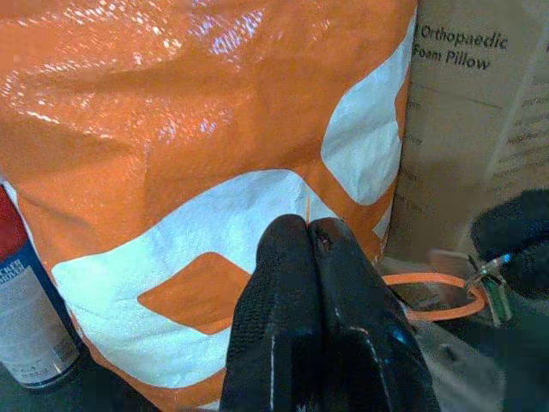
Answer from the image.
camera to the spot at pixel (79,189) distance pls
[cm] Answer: 16.5 centimetres
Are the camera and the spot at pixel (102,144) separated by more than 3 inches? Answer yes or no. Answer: yes
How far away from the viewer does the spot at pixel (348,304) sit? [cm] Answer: 6.1 centimetres
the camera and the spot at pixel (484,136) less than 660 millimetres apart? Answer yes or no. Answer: yes
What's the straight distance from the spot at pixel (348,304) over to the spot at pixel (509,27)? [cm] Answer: 26.3 centimetres
